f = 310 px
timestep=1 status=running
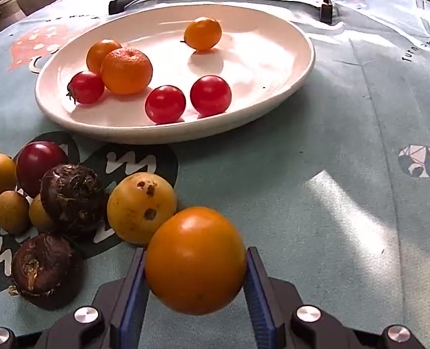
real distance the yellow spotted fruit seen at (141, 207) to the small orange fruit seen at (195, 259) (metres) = 0.06
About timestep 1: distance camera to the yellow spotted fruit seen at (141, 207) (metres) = 0.15
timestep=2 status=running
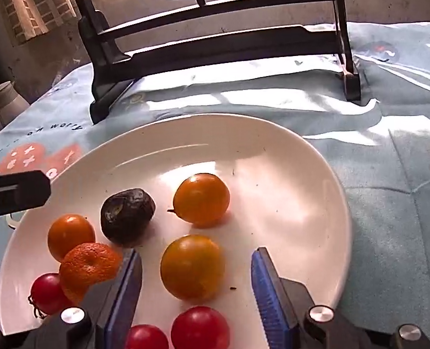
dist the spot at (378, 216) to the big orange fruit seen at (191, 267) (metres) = 0.13
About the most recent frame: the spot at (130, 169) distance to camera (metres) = 0.29
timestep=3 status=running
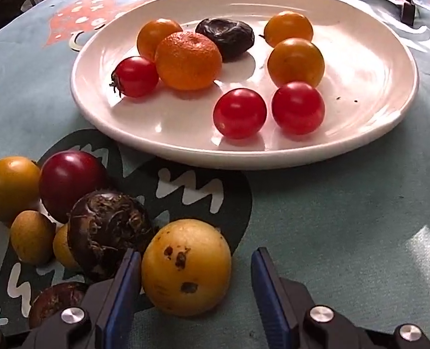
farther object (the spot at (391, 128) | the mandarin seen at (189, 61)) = mandarin seen at (189, 61)
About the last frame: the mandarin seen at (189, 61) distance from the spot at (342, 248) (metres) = 0.14
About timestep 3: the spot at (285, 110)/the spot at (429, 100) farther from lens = spot at (429, 100)
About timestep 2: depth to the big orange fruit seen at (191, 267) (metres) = 0.16
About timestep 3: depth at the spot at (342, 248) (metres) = 0.13
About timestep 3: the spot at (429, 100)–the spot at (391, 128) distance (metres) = 0.10
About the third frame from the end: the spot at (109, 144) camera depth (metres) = 0.22
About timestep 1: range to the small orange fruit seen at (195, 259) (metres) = 0.10
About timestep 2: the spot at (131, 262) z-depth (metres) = 0.11
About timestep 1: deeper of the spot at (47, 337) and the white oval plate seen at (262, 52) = white oval plate seen at (262, 52)
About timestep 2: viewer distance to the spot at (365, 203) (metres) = 0.20
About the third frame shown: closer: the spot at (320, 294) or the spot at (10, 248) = spot at (320, 294)
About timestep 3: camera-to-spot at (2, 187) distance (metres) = 0.14
